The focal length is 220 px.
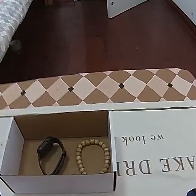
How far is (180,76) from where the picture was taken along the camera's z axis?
0.558 metres

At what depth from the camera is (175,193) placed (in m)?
0.337

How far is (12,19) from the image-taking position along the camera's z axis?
3.163 ft

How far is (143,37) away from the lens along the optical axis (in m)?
1.615

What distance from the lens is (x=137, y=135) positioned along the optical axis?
1.411 feet

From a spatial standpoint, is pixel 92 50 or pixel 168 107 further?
pixel 92 50

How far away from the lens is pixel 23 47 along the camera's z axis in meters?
1.600

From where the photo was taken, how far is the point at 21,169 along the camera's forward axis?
0.381 metres

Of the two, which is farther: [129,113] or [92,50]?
[92,50]

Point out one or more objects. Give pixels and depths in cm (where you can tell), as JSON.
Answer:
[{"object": "white cardboard box", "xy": [59, 183], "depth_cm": 31.6}, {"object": "black watch band", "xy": [52, 156]}, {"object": "wooden bead bracelet", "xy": [93, 156]}]

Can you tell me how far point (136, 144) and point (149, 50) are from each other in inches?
46.61

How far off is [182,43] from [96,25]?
2.328 ft

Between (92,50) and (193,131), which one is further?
(92,50)

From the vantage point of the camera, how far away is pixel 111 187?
334mm

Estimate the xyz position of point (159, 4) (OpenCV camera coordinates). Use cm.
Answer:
(64.1, -99.3, 212.6)

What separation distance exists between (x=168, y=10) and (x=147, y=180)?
2049 mm

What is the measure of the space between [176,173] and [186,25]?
1.715m

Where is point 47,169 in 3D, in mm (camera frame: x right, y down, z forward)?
(-93, 129, 381)
